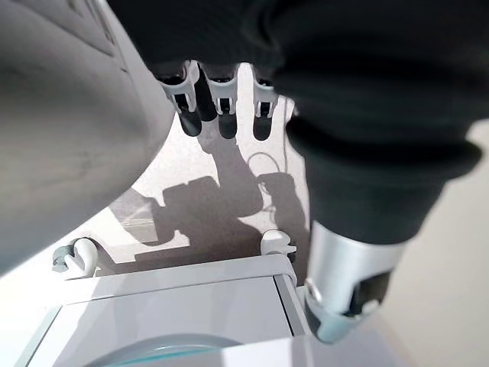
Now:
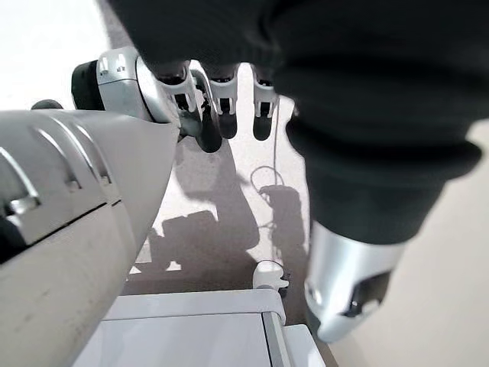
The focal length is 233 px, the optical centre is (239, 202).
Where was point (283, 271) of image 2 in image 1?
[289, 238]
